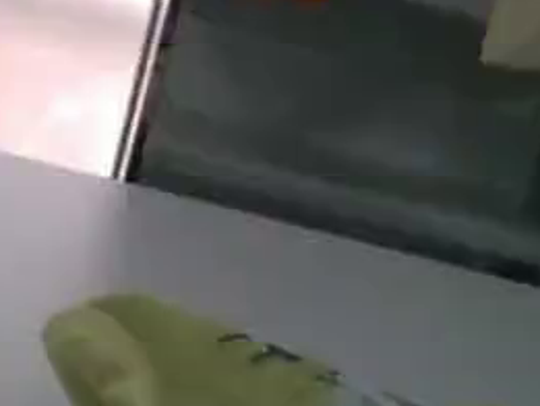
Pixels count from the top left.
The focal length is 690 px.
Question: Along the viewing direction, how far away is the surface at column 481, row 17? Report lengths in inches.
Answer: Approximately 47.9 in

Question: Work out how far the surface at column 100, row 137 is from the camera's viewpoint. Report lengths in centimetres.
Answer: Approximately 169.4 cm

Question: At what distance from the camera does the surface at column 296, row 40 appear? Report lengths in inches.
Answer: Approximately 59.9 in

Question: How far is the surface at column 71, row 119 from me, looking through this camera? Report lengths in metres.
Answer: Approximately 1.669 m

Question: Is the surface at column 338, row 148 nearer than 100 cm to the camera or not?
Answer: No

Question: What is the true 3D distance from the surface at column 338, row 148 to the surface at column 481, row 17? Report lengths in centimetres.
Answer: Approximately 46.0 cm

